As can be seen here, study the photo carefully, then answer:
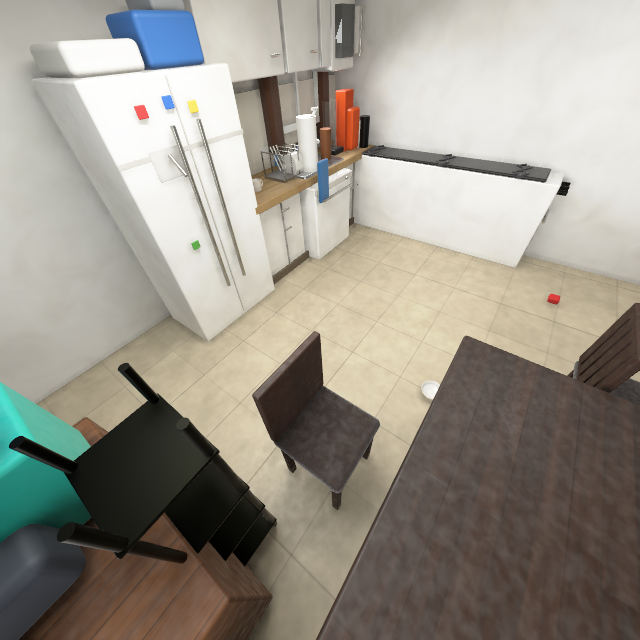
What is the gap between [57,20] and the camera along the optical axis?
155.0 cm

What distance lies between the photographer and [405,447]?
1.84 meters

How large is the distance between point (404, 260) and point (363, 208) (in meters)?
1.04

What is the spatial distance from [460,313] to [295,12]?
3004 millimetres

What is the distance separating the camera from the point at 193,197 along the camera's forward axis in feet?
6.30

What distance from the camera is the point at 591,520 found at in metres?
0.93

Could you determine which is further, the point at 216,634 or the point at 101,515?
the point at 216,634

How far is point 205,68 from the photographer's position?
1.67m

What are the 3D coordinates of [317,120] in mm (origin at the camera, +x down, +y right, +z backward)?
(-2386, -30, -3315)

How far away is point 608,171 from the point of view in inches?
99.05

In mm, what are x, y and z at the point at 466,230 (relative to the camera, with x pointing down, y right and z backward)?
(-1037, 1697, -3210)

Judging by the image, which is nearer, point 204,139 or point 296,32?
point 204,139

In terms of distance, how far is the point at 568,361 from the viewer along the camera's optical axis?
7.396 feet

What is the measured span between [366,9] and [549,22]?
5.556ft

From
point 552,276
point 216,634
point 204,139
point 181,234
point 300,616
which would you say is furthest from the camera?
point 552,276

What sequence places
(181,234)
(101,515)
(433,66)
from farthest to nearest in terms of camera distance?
(433,66) > (181,234) > (101,515)

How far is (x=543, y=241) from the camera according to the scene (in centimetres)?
312.6

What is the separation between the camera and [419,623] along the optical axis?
78.6 cm

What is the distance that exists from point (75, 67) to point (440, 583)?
2559mm

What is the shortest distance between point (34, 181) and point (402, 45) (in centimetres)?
345.1

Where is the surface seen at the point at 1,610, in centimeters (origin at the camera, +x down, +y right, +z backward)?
(71.5, -78.3, -68.2)

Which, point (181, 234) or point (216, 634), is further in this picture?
point (181, 234)

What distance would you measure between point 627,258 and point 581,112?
149.4 cm
